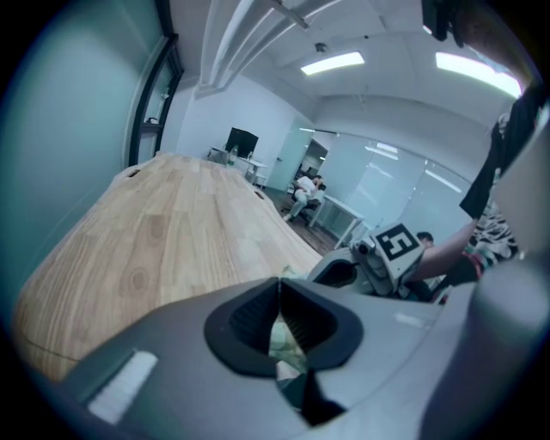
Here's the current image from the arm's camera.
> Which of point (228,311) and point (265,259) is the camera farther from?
point (265,259)
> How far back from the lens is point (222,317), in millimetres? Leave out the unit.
47
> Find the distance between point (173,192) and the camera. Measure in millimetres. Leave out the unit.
422
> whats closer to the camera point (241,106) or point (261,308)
point (261,308)
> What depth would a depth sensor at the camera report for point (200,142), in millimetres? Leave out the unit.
2498
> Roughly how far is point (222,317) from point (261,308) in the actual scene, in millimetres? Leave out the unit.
38
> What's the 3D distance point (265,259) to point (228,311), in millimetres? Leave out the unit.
295
